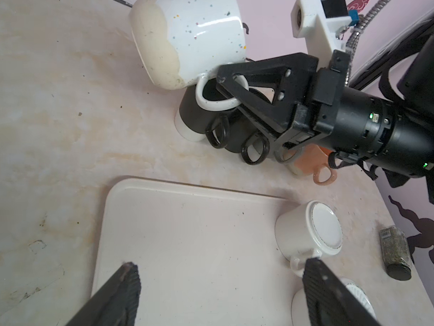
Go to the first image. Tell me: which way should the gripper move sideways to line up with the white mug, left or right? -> right
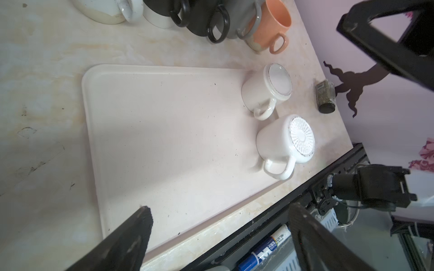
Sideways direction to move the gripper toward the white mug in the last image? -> left
